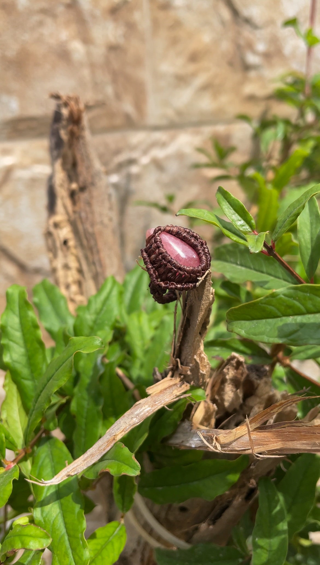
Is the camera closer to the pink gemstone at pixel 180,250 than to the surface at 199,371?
yes
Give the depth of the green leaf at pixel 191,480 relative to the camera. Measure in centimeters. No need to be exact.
Its depth is about 22 centimeters.
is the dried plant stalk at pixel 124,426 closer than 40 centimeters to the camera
yes
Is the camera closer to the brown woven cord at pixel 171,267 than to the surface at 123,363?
yes
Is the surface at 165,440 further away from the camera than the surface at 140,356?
no
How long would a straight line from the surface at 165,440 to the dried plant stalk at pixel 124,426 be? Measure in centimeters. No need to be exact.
Straight line: 5 centimeters.
